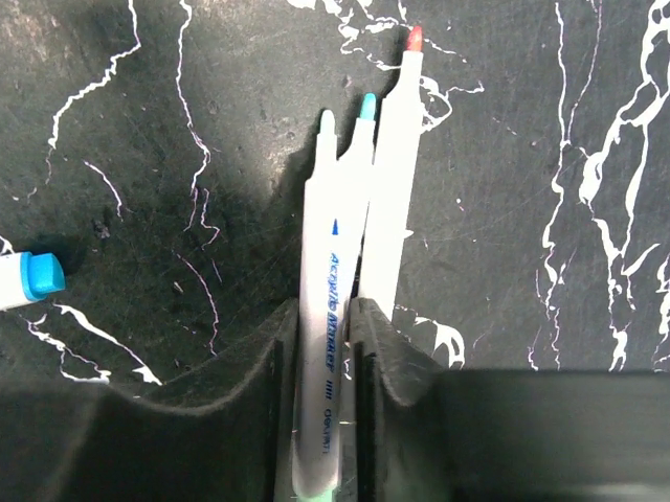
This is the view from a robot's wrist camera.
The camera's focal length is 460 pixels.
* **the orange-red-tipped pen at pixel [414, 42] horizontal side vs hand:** right
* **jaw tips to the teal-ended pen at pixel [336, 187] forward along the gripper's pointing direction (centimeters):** 1.8
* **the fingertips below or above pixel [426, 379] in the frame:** above
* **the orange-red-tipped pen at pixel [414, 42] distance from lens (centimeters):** 12.7
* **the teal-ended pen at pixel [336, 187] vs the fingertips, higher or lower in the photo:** higher
